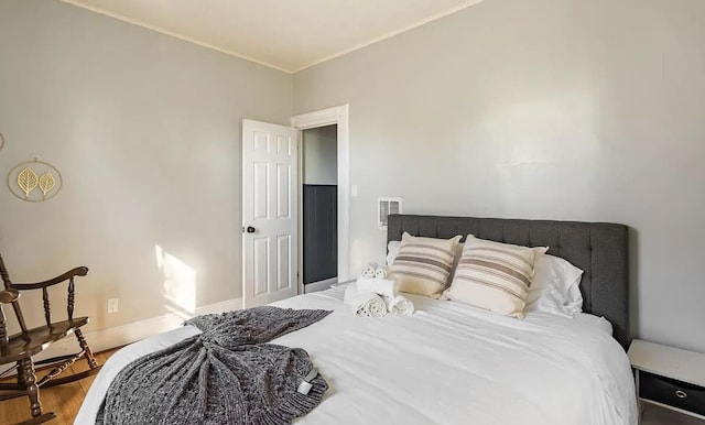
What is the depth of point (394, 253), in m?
2.725
